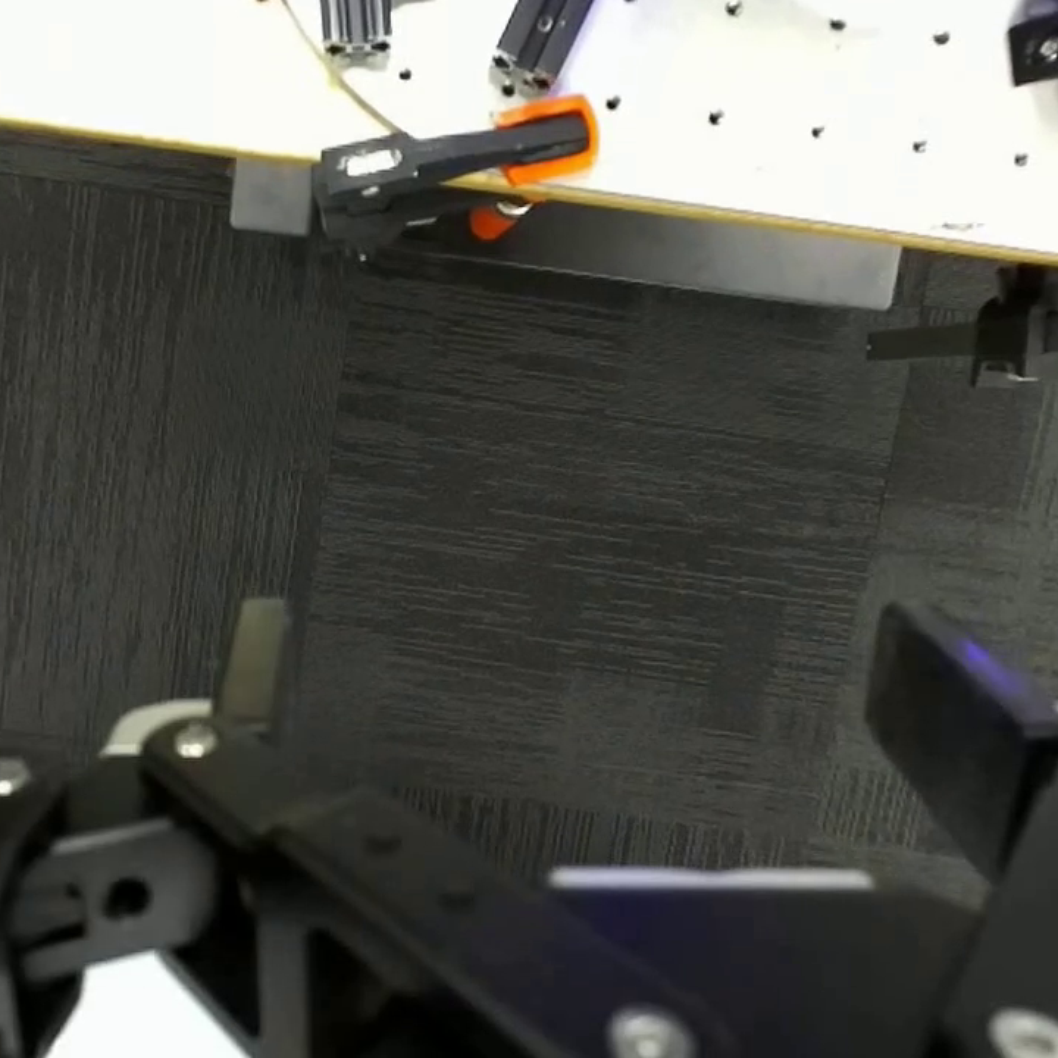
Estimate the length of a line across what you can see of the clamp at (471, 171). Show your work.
Real size ≈ 10.9 cm
Opposite edges: (316, 208), (597, 142)
Size in the image = √((597 - 316)² + (208 - 142)²) = 289 px
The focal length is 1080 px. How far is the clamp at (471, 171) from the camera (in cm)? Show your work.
Distance = focal length × real size / size in the image = 1080 × 10.9 / 289 = 40.7 cm
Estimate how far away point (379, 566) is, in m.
1.186
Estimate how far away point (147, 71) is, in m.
0.418
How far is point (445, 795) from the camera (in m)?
1.226
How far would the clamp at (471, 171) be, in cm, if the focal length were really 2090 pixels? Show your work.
Distance = focal length × real size / size in the image = 2090 × 10.9 / 289 = 78.8 cm
